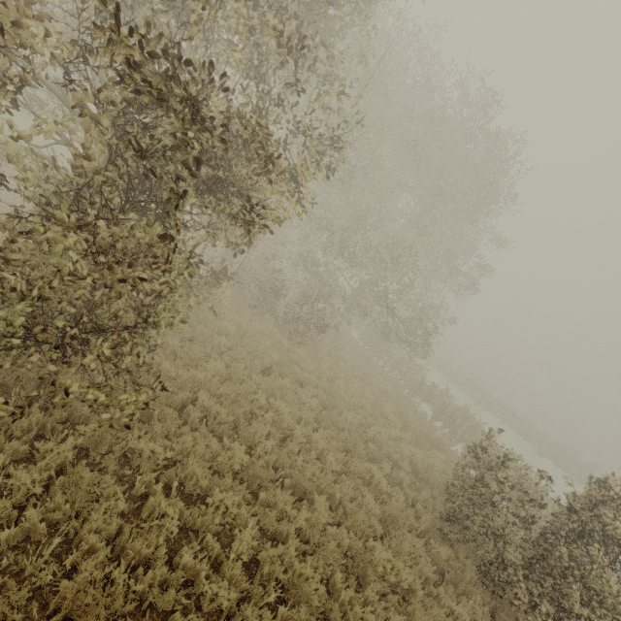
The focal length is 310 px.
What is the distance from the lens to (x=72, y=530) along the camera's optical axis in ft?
13.0

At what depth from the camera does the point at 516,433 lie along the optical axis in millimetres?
30312

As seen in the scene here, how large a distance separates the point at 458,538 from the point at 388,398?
671 centimetres

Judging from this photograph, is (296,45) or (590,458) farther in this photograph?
(590,458)

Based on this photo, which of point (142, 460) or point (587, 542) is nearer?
point (142, 460)

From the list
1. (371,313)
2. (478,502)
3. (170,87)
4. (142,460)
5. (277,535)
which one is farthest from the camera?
(371,313)

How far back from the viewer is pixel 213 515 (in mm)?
5090

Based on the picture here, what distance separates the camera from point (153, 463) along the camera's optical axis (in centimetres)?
523

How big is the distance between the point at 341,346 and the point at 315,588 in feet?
44.9

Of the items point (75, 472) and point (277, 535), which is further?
point (277, 535)

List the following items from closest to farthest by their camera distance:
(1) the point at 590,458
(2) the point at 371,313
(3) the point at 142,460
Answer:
(3) the point at 142,460 → (2) the point at 371,313 → (1) the point at 590,458

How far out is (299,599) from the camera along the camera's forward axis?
4.61 m

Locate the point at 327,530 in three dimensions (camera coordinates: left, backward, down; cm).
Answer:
(-34, -618, 437)

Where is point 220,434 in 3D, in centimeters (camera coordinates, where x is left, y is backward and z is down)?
(201, -696, 277)

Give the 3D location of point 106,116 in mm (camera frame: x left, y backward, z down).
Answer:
(1727, -2625, -1637)

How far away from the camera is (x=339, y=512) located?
21.8 feet

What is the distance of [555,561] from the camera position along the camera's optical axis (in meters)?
6.26

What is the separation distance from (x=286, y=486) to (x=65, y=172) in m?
6.57

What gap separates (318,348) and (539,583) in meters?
10.3

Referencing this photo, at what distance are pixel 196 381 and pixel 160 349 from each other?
1.87 meters

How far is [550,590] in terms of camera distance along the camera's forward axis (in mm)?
6289

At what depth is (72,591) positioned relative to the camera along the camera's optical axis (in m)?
3.19

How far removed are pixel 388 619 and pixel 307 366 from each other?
25.9ft
